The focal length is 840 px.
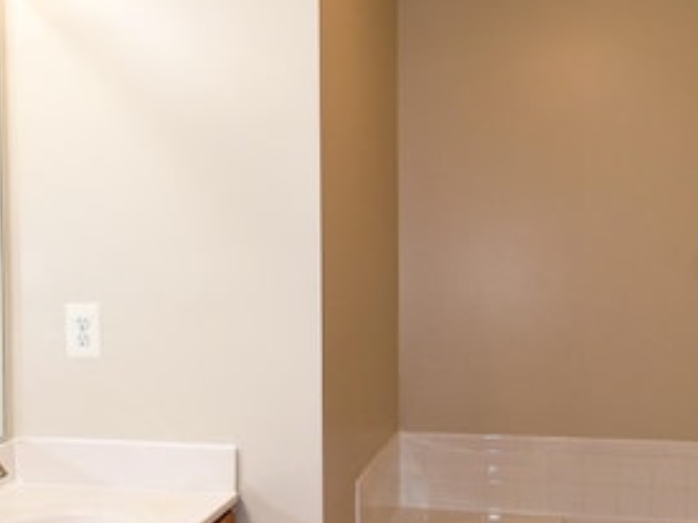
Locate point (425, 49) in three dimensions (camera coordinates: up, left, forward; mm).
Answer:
(802, -275, 3344)

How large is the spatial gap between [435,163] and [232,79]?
1.53 m

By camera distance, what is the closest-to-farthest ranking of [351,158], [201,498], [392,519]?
1. [201,498]
2. [351,158]
3. [392,519]

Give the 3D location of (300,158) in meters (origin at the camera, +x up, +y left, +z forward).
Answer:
(0.22, 0.11, 1.89)

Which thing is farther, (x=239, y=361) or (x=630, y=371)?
(x=630, y=371)

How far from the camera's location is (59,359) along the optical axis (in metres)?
1.95

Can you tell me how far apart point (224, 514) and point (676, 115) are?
2283 millimetres

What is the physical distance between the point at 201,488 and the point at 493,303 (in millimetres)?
1692

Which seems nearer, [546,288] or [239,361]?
[239,361]

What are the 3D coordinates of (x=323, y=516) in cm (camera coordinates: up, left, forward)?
(-58, 6, 187)

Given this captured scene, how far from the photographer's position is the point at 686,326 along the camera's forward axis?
317cm

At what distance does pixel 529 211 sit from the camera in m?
3.27

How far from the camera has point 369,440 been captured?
8.48 ft

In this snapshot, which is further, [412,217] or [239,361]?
[412,217]

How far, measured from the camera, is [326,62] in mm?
1983

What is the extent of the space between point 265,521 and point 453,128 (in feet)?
6.26

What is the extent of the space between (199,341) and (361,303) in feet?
2.21

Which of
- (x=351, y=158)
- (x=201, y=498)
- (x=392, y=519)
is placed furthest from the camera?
(x=392, y=519)

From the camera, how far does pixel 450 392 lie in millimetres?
3264

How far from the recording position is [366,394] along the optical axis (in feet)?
8.37

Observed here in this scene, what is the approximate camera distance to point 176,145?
1.92 metres

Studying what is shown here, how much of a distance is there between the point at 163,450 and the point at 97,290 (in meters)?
0.41

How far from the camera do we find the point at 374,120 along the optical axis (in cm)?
273
